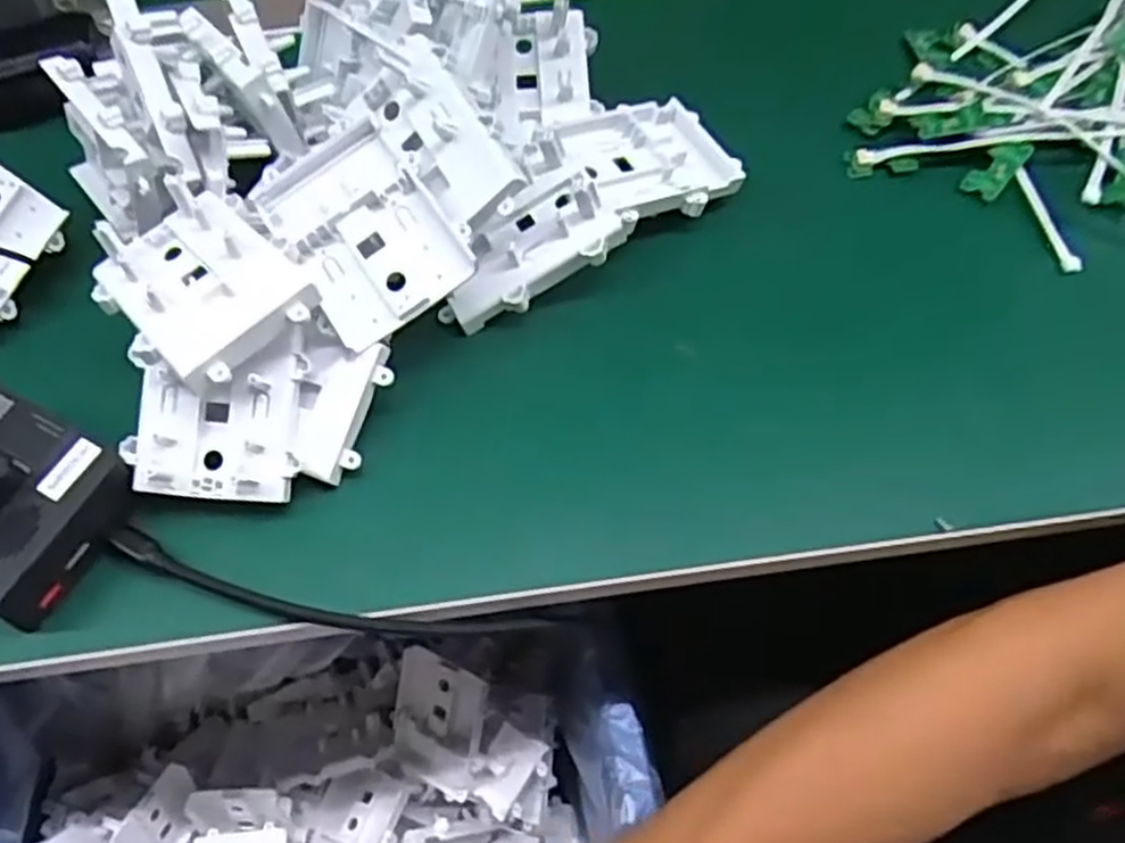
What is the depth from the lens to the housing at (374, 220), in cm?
34.8
